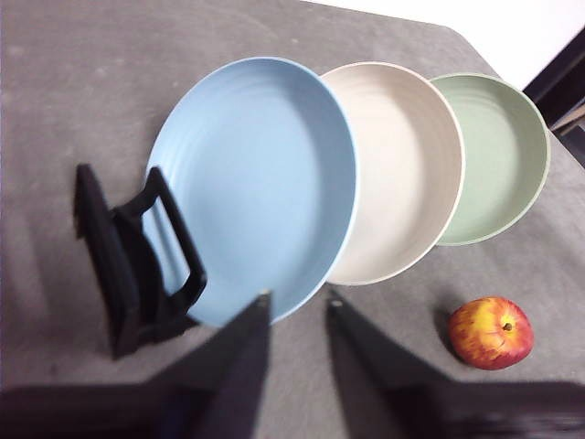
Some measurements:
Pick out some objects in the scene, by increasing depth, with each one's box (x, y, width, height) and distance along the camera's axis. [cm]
1. black plate rack: [74, 164, 133, 194], 31.6 cm
2. blue plate: [144, 58, 212, 268], 33.6 cm
3. beige plate: [323, 62, 141, 222], 37.9 cm
4. red apple: [449, 296, 85, 73], 40.6 cm
5. green plate: [431, 73, 119, 172], 47.9 cm

